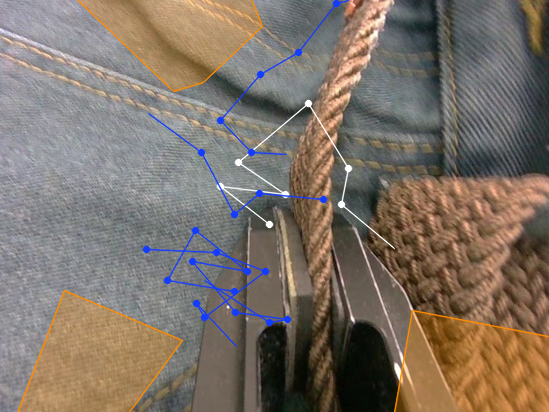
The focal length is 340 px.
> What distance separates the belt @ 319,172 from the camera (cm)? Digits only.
6.9
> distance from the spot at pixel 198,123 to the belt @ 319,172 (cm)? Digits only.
4.6
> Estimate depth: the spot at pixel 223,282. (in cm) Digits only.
6.3
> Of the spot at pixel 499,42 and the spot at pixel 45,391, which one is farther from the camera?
spot at pixel 499,42
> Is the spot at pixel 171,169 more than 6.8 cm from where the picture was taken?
yes
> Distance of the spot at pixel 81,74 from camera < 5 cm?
no
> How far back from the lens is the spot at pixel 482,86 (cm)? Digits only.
9.4
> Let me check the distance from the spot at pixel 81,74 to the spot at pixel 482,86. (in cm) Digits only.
11.6
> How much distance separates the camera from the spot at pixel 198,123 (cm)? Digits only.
9.8
